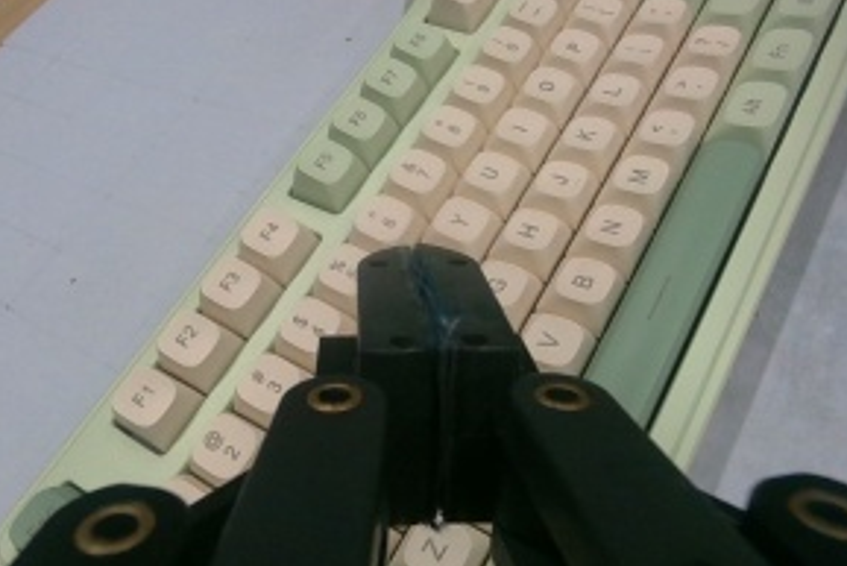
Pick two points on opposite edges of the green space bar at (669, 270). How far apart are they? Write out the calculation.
Physical span ~ 1.8 cm
Edges: (644, 259), (710, 289)
Span in the image = sqrt((710 - 644)**2 + (289 - 259)**2) = 72 px
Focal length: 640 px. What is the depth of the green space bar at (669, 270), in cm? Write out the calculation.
Distance from the camera = focal length * physical span / span in the image = 640 * 1.8 / 72 = 16.0 cm
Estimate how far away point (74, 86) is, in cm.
31.1
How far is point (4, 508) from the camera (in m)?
0.201
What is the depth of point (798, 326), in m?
0.173
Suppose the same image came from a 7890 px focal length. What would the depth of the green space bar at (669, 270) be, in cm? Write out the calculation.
Distance from the camera = focal length * physical span / span in the image = 7890 * 1.8 / 72 = 197.2 cm
